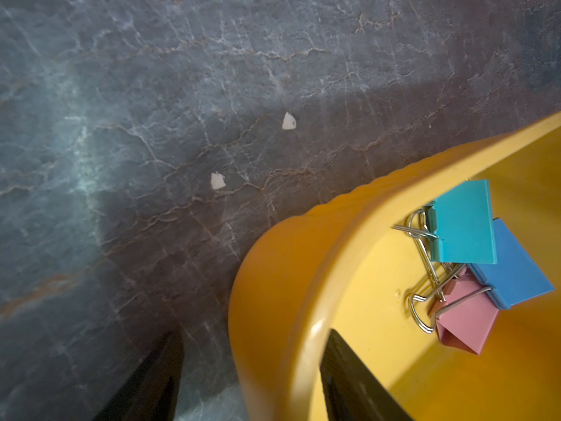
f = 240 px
<question>does the tool need to go right to center on the blue clip at (519,281)</question>
<answer>yes</answer>
<question>What advance is still needed to bring the fingertips level with the blue clip at (519,281)? Use inches.</question>
<answer>roughly 2.6 inches</answer>
